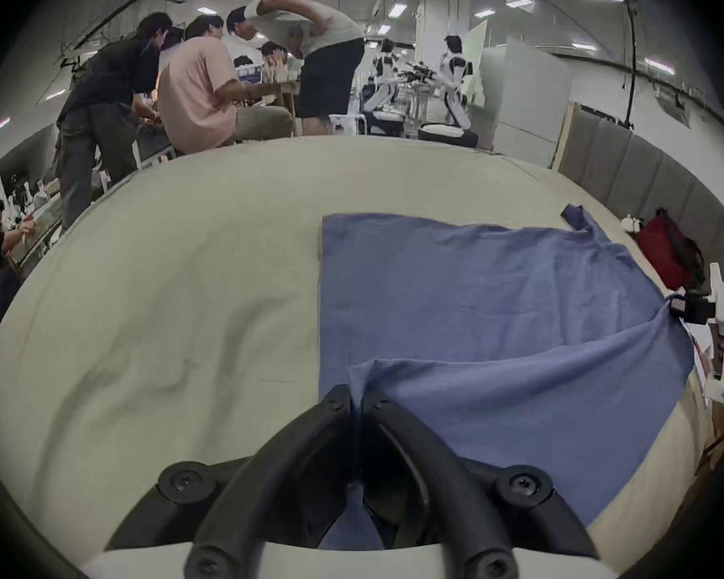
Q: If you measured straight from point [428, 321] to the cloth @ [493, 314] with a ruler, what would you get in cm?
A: 5.9 centimetres
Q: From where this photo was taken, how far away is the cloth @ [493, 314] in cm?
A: 17.2 centimetres
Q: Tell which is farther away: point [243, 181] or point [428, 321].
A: point [243, 181]
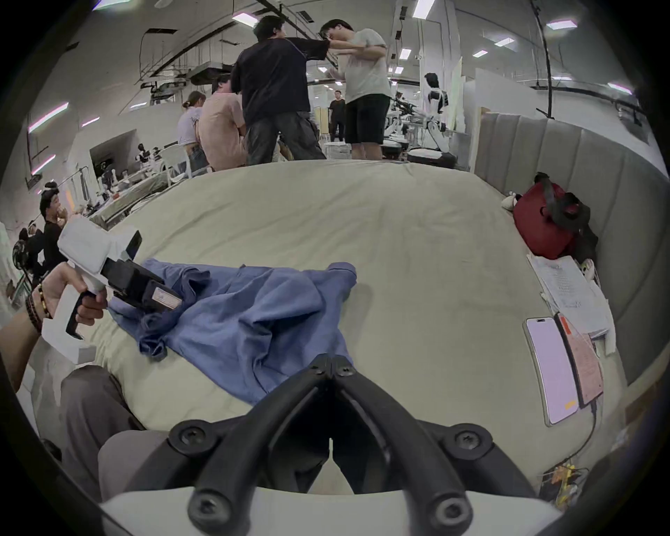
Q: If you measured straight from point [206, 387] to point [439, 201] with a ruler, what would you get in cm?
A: 61.9 centimetres
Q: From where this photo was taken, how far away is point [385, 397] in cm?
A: 6.6 centimetres
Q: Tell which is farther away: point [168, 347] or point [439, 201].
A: point [439, 201]
